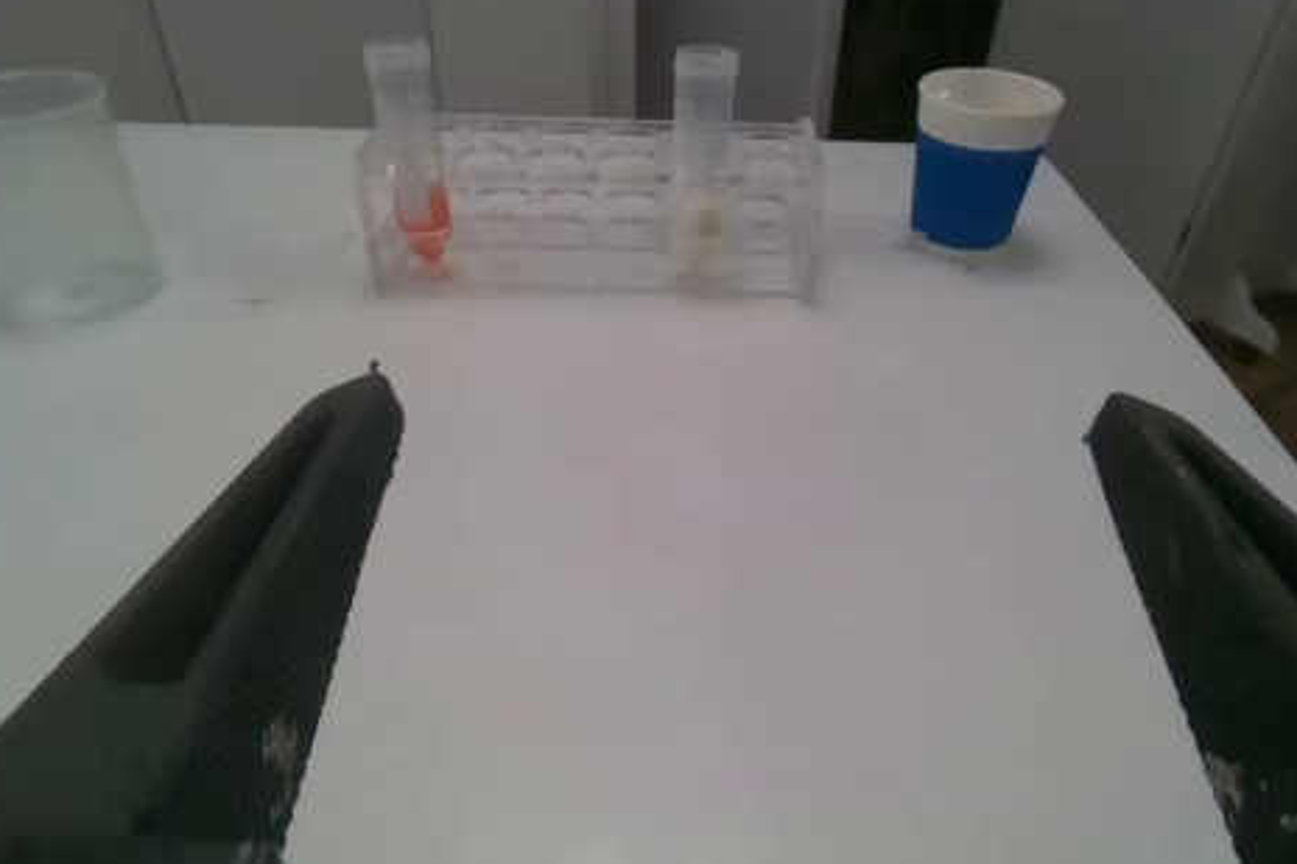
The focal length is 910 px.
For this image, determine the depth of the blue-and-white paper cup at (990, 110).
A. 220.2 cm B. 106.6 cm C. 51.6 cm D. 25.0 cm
C
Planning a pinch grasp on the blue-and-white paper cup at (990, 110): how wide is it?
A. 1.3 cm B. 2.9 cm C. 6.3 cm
C
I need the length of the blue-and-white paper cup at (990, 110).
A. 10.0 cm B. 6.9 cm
A
